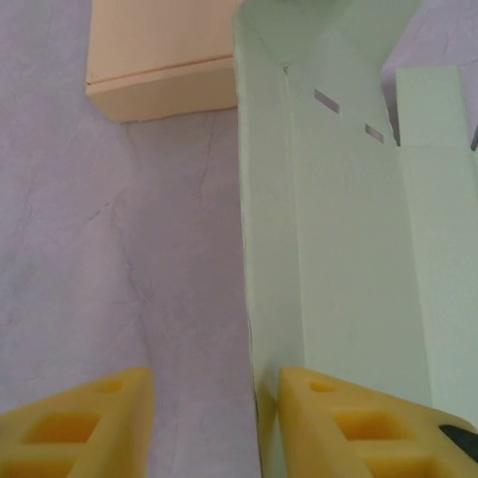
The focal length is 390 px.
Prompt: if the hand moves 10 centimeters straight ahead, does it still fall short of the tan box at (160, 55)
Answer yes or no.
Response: yes

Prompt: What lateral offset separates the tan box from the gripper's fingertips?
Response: 2.9 centimeters left

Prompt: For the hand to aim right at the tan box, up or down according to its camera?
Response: up

